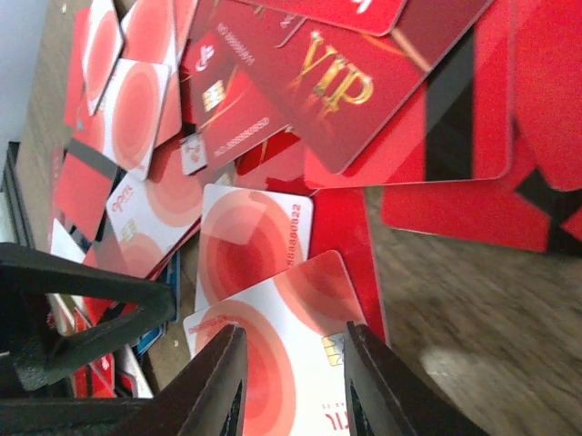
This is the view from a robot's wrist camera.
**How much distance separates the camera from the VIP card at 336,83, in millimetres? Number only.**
97

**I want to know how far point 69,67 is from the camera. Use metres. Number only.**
0.279

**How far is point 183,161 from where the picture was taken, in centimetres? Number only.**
15.5

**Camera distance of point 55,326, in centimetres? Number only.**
16.3

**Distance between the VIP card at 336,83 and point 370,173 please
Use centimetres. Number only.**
2.7

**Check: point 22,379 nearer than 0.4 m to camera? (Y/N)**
Y

